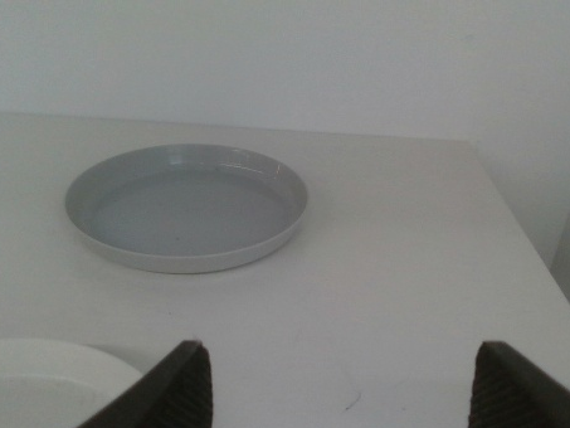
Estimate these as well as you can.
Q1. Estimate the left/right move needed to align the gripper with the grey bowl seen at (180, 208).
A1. Left 11.9 cm.

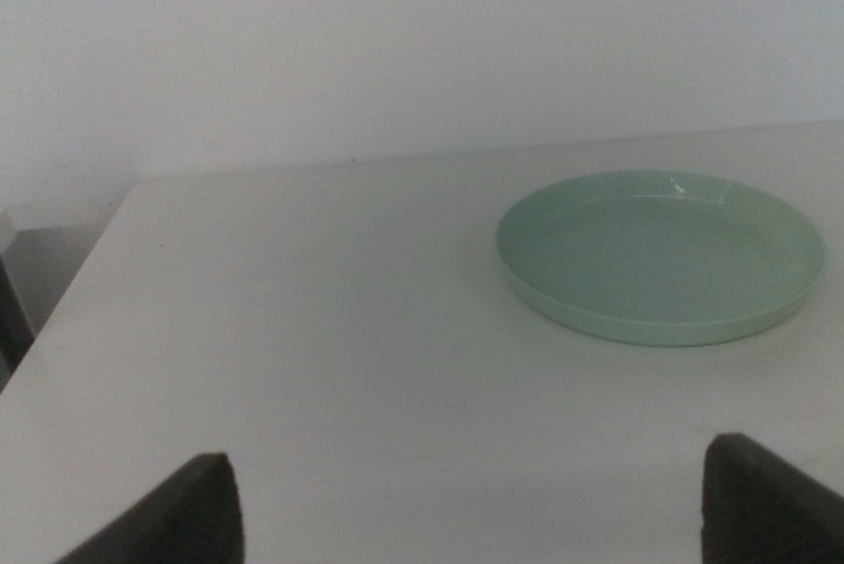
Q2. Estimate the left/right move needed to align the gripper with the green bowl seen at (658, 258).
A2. Right 12.1 cm.

